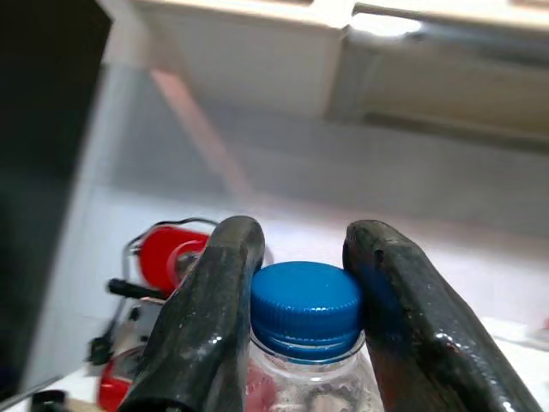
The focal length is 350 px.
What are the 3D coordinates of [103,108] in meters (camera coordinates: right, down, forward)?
(-0.398, -0.216, 0.809)

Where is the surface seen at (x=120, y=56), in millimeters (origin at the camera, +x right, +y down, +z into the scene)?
(-361, -341, 816)

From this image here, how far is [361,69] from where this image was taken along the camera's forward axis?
49.8 cm

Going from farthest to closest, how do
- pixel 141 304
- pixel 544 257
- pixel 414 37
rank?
1. pixel 544 257
2. pixel 141 304
3. pixel 414 37

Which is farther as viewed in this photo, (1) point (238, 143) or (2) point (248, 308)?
(1) point (238, 143)

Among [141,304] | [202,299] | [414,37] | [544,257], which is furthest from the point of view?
[544,257]

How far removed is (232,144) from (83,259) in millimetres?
421

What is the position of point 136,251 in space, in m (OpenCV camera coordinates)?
(-0.216, 0.081, 0.546)

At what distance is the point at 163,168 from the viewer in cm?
79.1

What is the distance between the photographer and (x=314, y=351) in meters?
0.072

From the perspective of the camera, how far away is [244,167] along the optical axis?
2.567 feet

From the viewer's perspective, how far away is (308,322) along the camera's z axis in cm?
7.1

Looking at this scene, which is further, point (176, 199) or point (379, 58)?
point (176, 199)

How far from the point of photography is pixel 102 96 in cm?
80.7

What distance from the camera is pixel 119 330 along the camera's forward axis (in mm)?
594

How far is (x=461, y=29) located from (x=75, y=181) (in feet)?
2.532

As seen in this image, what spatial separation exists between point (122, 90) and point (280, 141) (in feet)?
1.286

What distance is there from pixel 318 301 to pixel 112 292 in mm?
647

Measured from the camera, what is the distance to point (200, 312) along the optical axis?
0.058 m

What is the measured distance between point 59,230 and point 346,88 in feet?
2.131

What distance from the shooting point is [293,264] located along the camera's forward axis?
0.301 ft

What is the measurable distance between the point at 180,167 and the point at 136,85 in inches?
8.81
